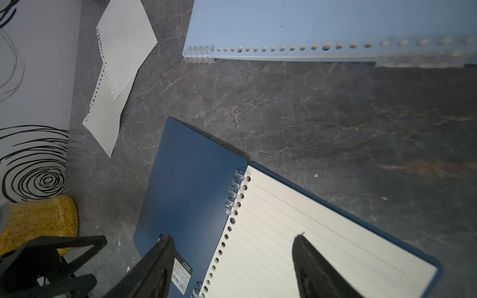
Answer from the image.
### Does the smaller lined page seen at 101,120 come before or after the image centre in a right-to-left scan?
after

### If the gripper moved a little to the left in this view, would it get closer to the smaller lined page seen at 101,120?
yes

